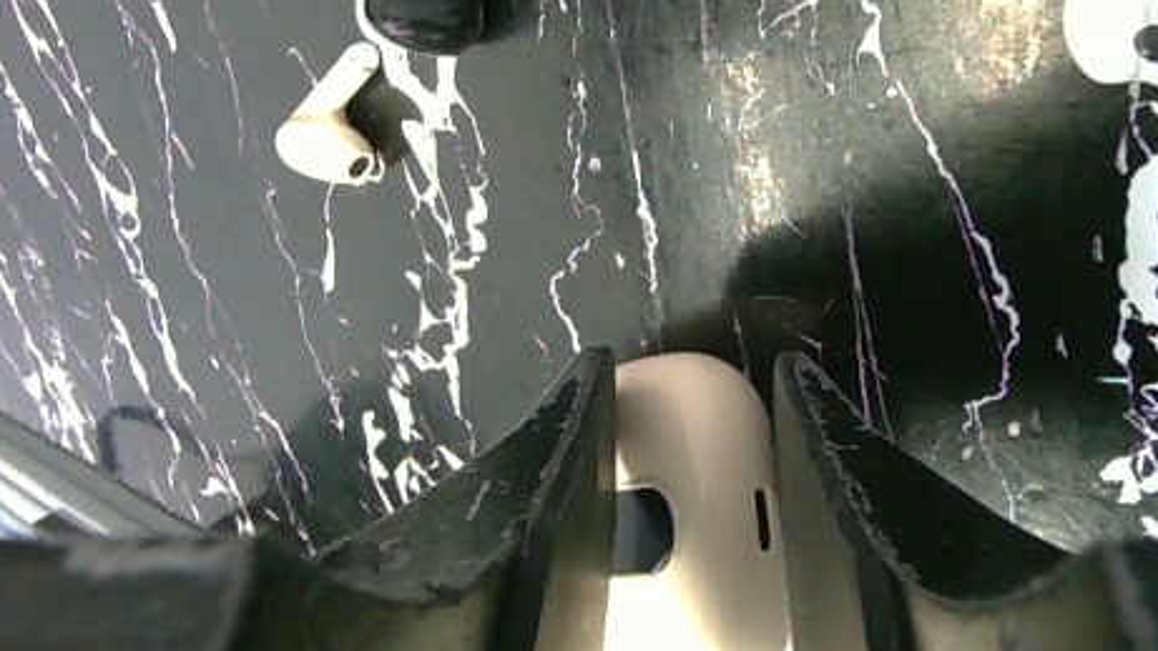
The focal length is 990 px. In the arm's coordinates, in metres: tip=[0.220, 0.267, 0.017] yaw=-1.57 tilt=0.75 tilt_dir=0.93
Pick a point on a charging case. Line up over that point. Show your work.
Charging case: pixel (697, 629)
Spot straight below the gripper: (699, 377)
Gap right in the image ≈ 0.015 m
Gap up in the image ≈ -0.025 m
Image right, in the arm's axes = (cos(yaw), sin(yaw)) = (cos(-1.57), sin(-1.57)) = (0.001, -1.000)
Image up, in the arm's axes = (-sin(yaw), cos(yaw)) = (1.000, 0.001)
Move = gap right × image right + gap up × image up = 0.015 × (0.001, -1.000) + (-0.025) × (1.000, 0.001) = (-0.025, -0.015) m
New position = tip + move = (0.220, 0.267) + (-0.025, -0.015) = (0.195, 0.252) m
Length of the move = √((-0.025)² + (-0.015)²) = 0.029 m
Already lined up (within 0.02 m)? 0.029 ≥ 0.02, so no
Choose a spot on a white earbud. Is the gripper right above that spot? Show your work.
White earbud: pixel (317, 144)
Spot straight below the gripper: (699, 377)
Gap right in the image ≈ -0.092 m
Gap up in the image ≈ 0.019 m
Image right, in the arm's axes = (cos(yaw), sin(yaw)) = (cos(-1.57), sin(-1.57)) = (0.001, -1.000)
Image up, in the arm's axes = (-sin(yaw), cos(yaw)) = (1.000, 0.001)
Move = gap right × image right + gap up × image up = -0.092 × (0.001, -1.000) + 0.019 × (1.000, 0.001) = (0.019, 0.092) m
New position = tip + move = (0.220, 0.267) + (0.019, 0.092) = (0.239, 0.359) m
Length of the move = √(0.019² + 0.092²) = 0.094 m
Lined up (within 0.02 m)? 0.094 ≥ 0.02, so no
